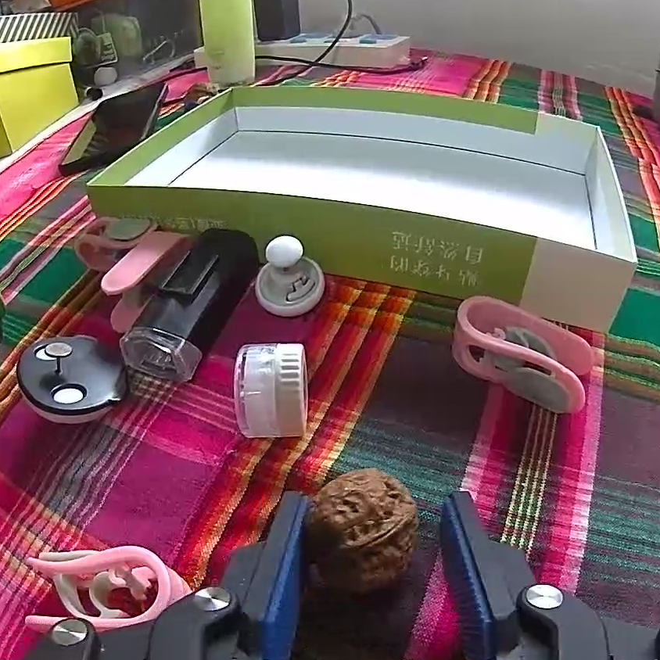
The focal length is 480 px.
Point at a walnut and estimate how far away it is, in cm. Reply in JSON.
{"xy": [364, 519], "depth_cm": 10.5}
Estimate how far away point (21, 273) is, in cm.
21.0
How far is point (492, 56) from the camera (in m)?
0.520
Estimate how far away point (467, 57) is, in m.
0.462
